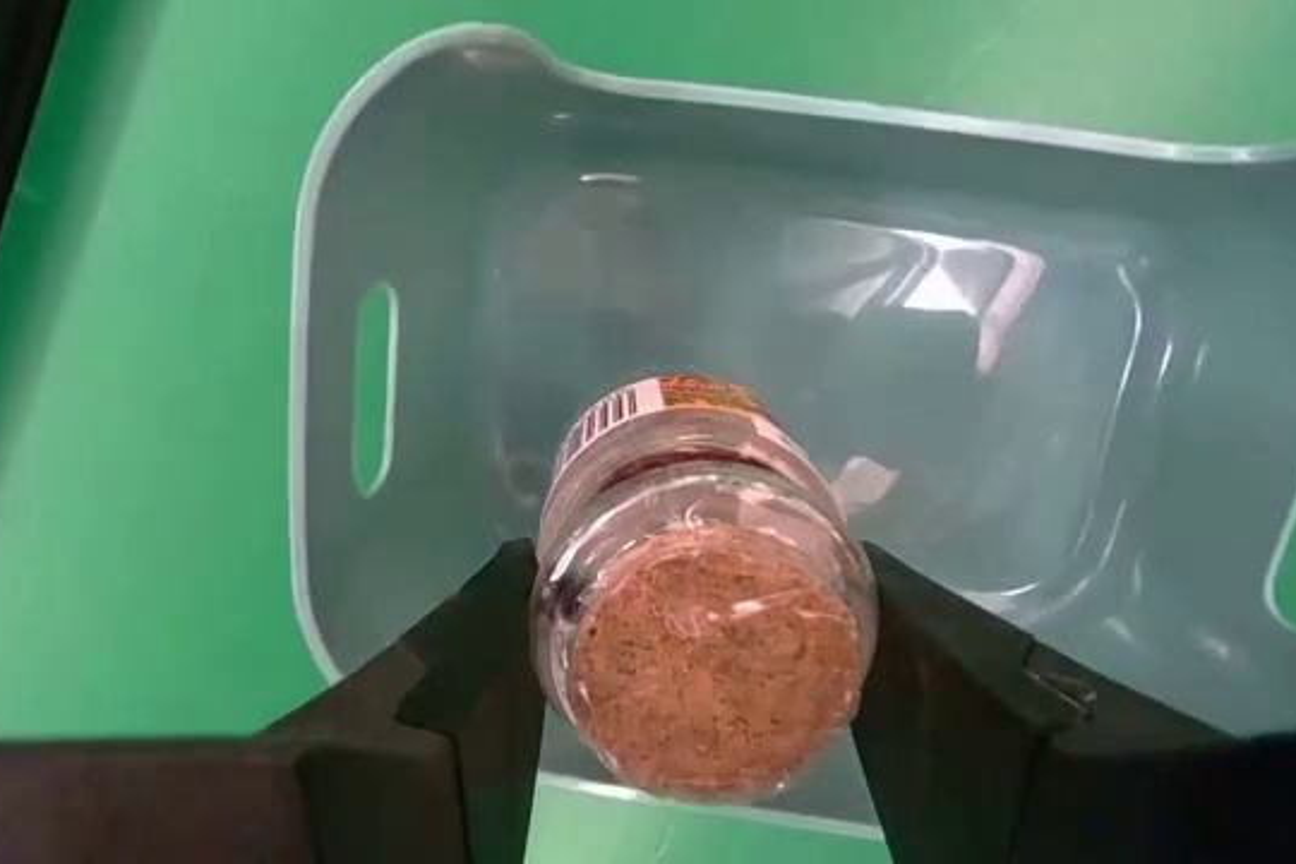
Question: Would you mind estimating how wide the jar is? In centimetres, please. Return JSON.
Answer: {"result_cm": 3.7}

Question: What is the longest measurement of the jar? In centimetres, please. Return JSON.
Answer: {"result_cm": 5.7}

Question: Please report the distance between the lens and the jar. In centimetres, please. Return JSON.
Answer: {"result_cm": 8.0}

